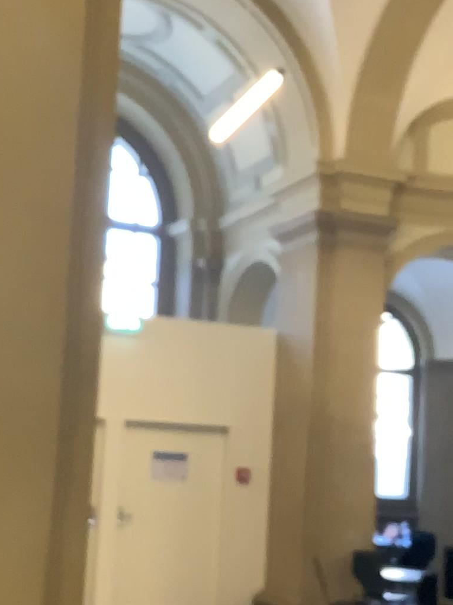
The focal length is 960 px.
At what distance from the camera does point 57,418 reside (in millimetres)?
3994

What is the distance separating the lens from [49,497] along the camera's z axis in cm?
397

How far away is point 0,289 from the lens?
393 centimetres

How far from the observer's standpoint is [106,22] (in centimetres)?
447
